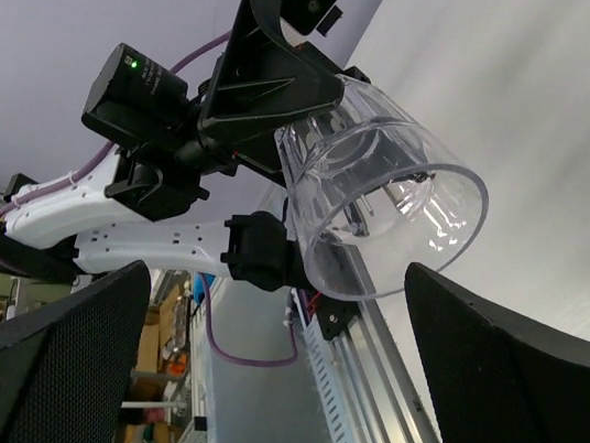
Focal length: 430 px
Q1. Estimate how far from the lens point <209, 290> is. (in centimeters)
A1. Around 107.2 centimeters.

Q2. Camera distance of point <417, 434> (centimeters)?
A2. Around 39.6 centimeters.

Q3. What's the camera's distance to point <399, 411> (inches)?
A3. Around 16.7 inches.

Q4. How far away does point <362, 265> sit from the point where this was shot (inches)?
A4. Around 9.0 inches.

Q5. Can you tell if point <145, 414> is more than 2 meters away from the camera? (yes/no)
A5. Yes.

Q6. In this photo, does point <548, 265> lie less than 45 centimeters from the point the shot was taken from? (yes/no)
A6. Yes.

